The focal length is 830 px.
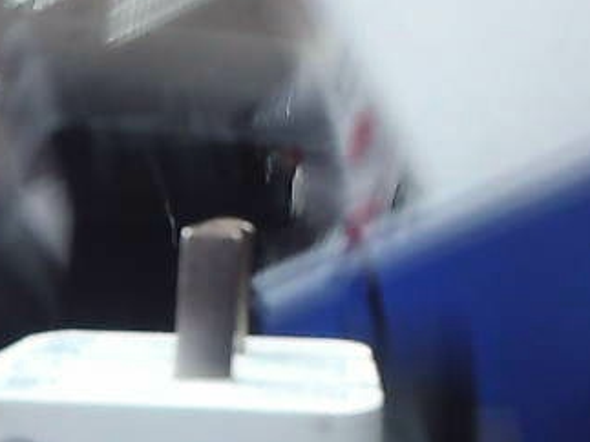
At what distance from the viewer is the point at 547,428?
0.753 m

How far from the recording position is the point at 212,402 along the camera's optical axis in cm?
7.6

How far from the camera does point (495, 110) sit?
1.909 m

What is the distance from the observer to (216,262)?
0.085 metres

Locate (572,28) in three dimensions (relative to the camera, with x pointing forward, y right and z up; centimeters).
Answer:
(184.3, 58.9, 40.8)

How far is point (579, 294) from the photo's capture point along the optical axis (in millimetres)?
735

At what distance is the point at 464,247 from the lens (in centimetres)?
72.2

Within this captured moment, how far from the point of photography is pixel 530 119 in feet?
6.211

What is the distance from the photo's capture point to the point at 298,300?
0.702 metres

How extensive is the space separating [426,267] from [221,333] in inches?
25.62

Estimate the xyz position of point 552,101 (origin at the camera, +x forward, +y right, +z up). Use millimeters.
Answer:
(1875, 561, 259)

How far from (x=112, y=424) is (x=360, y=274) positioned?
0.639 metres

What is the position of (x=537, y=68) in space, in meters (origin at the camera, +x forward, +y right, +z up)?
(1.871, 0.527, 0.330)

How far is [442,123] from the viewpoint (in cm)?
194.0
